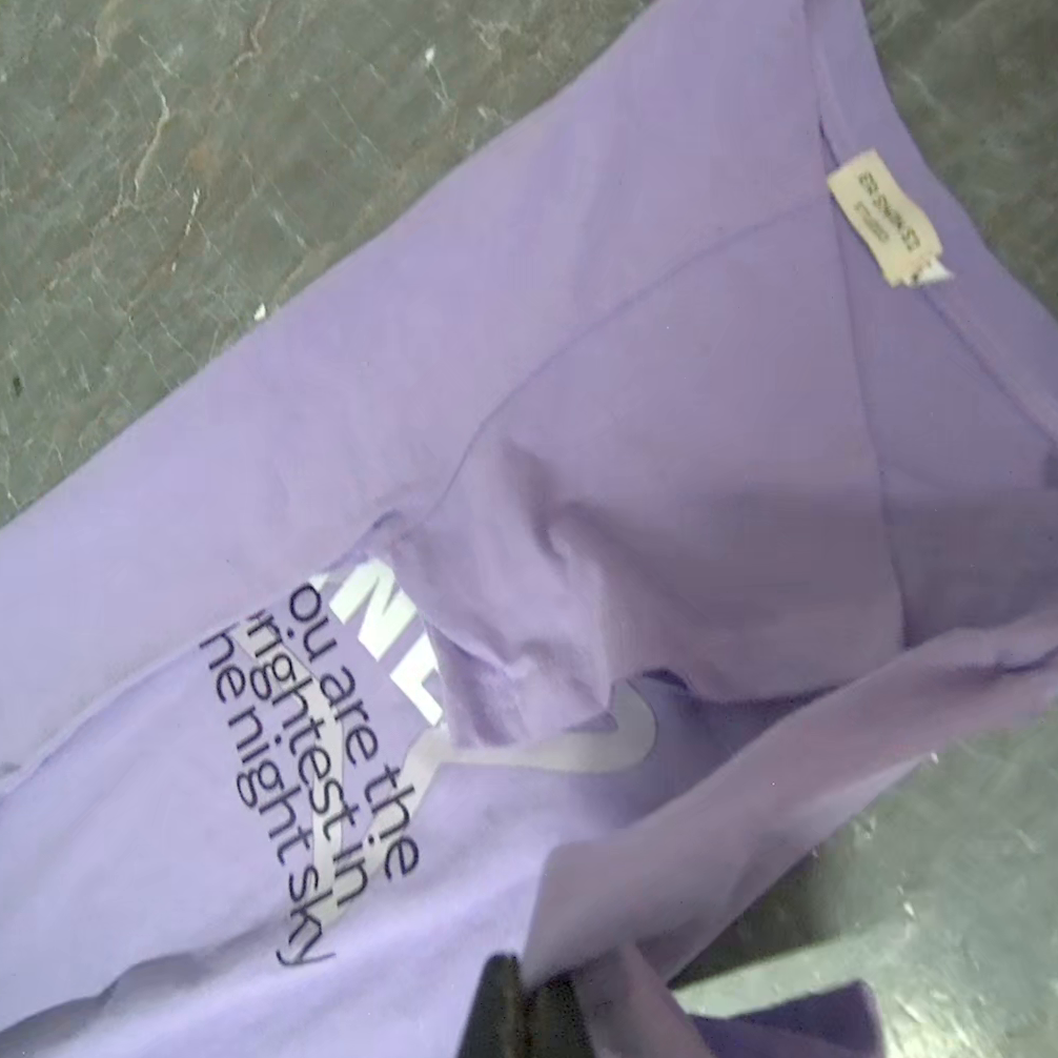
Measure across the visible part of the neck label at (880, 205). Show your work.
True span ≈ 4.4 cm
Edge pixels: (851, 160), (929, 283)
Span in pixels = √((929 - 851)² + (283 - 160)²) = 146 px
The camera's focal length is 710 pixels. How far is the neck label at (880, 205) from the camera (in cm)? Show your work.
Depth = focal length · true span / span in pixels = 710 · 4.4 / 146 = 21.4 cm
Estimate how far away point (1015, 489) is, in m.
0.201
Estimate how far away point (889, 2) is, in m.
0.219
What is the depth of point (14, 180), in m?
0.324
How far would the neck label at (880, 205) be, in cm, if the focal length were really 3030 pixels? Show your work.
Depth = focal length · true span / span in pixels = 3030 · 4.4 / 146 = 91.3 cm
